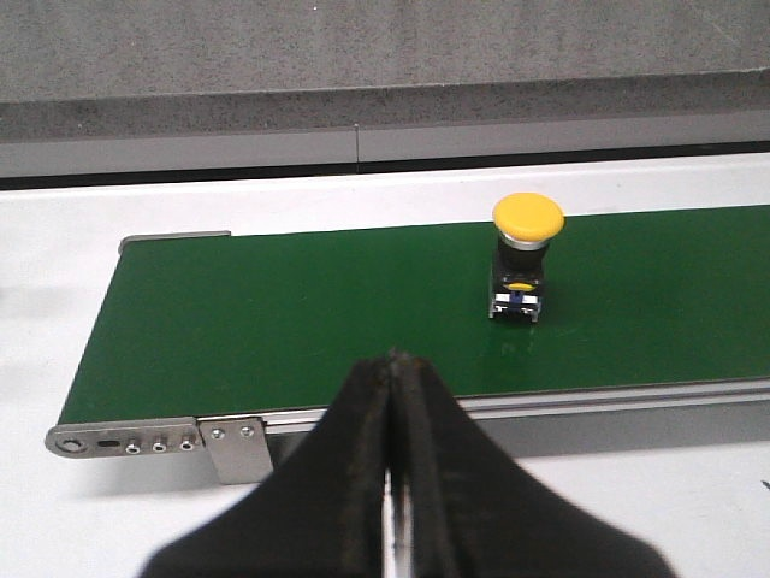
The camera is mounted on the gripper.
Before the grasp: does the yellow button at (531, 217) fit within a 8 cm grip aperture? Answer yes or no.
Yes
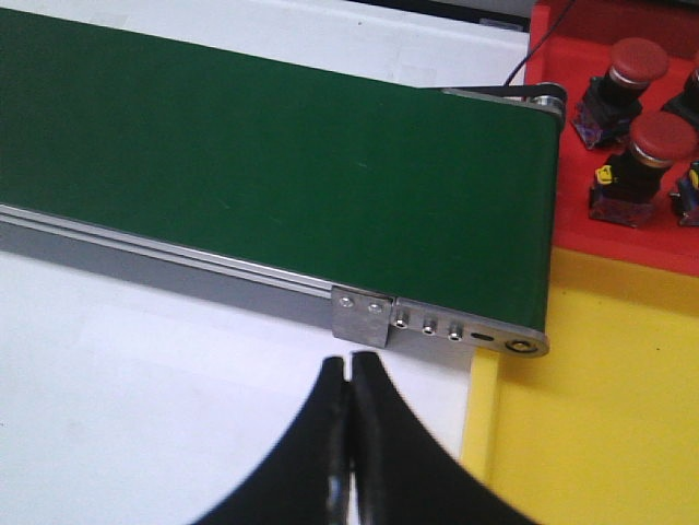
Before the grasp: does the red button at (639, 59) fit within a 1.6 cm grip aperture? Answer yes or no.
No
